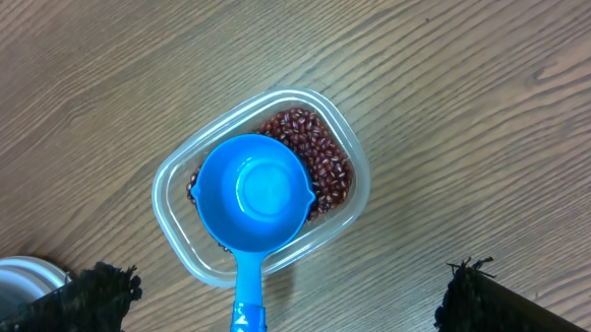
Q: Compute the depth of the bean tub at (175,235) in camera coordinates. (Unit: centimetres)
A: 25.3 cm
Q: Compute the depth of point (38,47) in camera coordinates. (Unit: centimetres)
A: 33.9 cm
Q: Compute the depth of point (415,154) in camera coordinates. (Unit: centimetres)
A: 30.0 cm
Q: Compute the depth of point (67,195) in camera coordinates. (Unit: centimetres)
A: 34.1 cm
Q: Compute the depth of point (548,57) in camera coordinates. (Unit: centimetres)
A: 28.3 cm
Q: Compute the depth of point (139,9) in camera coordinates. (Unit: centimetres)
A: 32.5 cm
